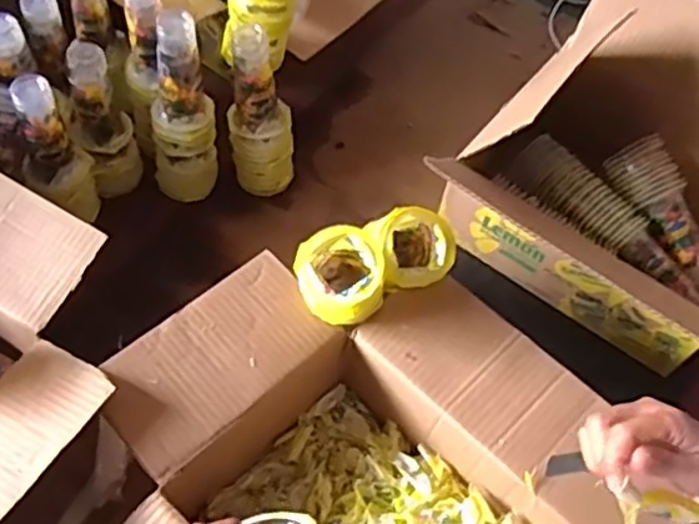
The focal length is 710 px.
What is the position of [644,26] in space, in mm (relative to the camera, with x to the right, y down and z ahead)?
(342, -270, 893)

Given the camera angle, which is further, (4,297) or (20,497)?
(4,297)

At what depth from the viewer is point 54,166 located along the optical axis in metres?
0.80

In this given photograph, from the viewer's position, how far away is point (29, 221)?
2.328ft

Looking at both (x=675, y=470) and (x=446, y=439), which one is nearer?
(x=675, y=470)

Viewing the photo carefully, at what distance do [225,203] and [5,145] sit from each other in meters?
0.28

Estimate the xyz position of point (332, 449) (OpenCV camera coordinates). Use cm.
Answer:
(-1.8, 19.8, 72.8)

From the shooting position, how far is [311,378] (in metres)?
0.70

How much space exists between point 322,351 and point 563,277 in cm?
32.1

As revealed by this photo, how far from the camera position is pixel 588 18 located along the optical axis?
926 mm

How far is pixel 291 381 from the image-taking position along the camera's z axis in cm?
67.5

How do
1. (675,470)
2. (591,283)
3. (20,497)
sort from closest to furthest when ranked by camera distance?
(675,470) → (20,497) → (591,283)

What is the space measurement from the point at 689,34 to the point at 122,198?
71.0 cm

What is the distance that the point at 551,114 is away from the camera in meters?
0.95

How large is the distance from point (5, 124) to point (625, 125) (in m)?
0.73

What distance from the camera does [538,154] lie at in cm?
92.7

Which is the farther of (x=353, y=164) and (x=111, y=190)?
(x=353, y=164)

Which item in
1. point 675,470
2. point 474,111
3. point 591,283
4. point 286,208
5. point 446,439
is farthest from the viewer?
point 474,111

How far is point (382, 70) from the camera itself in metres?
1.09

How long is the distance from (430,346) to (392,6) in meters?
0.69

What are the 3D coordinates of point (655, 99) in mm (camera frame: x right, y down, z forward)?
(368, -193, 918)

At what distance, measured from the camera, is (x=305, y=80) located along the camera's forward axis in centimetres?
105.8

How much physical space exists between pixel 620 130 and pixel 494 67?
0.830ft
